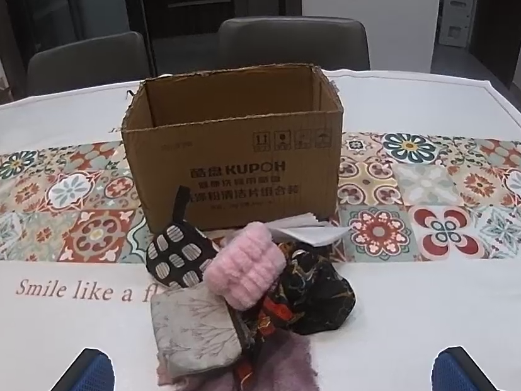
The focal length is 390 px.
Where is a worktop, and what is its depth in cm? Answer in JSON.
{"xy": [488, 308], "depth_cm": 38.3}
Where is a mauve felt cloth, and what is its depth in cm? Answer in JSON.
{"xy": [286, 381], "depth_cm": 33.1}
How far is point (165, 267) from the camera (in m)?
0.409
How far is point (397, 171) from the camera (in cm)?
56.2
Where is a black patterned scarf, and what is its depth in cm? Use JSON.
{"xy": [318, 292], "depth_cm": 35.7}
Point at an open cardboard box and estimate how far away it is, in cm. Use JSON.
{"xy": [233, 147], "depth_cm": 39.7}
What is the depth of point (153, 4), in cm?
312.4
